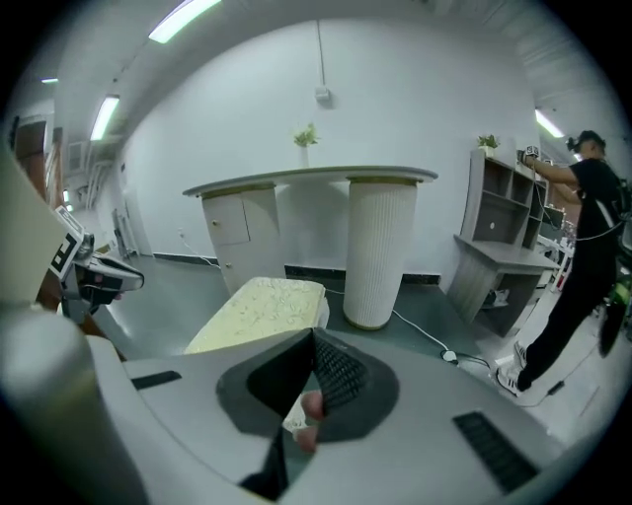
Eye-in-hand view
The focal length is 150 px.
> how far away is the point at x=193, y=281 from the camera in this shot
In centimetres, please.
119.0
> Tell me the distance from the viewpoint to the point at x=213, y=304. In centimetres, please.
92.5
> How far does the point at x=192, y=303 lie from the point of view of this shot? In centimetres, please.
92.0
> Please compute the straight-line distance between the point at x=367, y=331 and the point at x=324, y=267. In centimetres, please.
55.7
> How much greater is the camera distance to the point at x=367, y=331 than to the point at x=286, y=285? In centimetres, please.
28.8
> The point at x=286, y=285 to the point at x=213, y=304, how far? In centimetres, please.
87.2
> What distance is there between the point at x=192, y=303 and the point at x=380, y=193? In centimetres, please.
139.0
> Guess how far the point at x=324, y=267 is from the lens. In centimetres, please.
112.7
